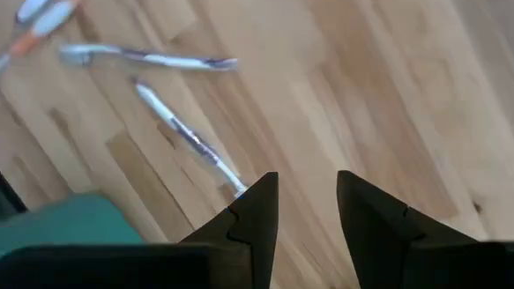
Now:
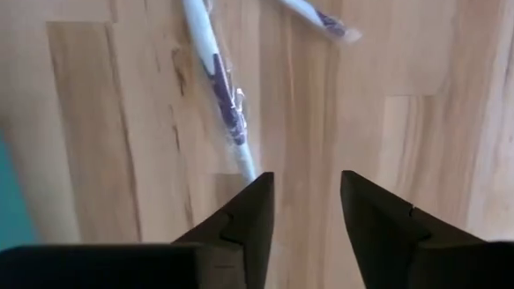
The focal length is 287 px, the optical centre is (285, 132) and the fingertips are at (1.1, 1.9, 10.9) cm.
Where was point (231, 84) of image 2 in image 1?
[192, 130]
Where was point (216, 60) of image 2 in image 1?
[174, 121]
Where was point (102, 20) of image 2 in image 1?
[121, 129]
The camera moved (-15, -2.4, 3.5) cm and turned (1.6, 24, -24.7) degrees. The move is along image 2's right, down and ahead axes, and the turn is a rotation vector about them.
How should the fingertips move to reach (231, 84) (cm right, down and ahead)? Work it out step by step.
Same point in image 1: (192, 130)
Lens distortion: small
Without the rotation = (192, 130) rotated by (-1.6, -24, 24.7) degrees = (43, 59)
Parallax in x = 43 - 231 = -188 px
Pixels from centre = 43 - 285 = -242 px
Depth = (focal length × move right - pixels from centre × move ahead) / parallax = (287 × (-15) - (-242) × 3.5) / (-188) = (-4305 - (-847)) / (-188) = -3458 / (-188) = 18.4 cm
Right of the camera = (x - centre x) × depth / focal length = (231 - 285) × 18.4 / 287 = -3.5 cm
Down from the camera = (y - centre y) × depth / focal length = (84 - 132) × 18.4 / 287 = -3.1 cm
From the fingertips = (right, down, depth) - fingertips = (-3.5, -3.1, 18.4) - (1.1, 1.9, 10.9) = (-4.6, -5.0, 7.5) cm
Would closing now pinch that exact spot? no
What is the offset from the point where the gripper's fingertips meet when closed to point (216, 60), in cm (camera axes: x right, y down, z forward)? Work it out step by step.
Same point in image 1: (174, 121)
Lens distortion: small
Without the rotation = (174, 121) rotated by (-1.6, -24, 24.7) degrees = (22, 37)
Parallax in x = 22 - 216 = -194 px
Pixels from centre = 22 - 285 = -263 px
Depth = (focal length × move right - pixels from centre × move ahead) / parallax = (287 × (-15) - (-263) × 3.5) / (-194) = (-4305 - (-920.5)) / (-194) = -3384.5 / (-194) = 17.4 cm
Right of the camera = (x - centre x) × depth / focal length = (216 - 285) × 17.4 / 287 = -4.2 cm
Down from the camera = (y - centre y) × depth / focal length = (60 - 132) × 17.4 / 287 = -4.4 cm
From the fingertips = (right, down, depth) - fingertips = (-4.2, -4.4, 17.4) - (1.1, 1.9, 10.9) = (-5.3, -6.3, 6.5) cm
Would closing now pinch that exact spot? no
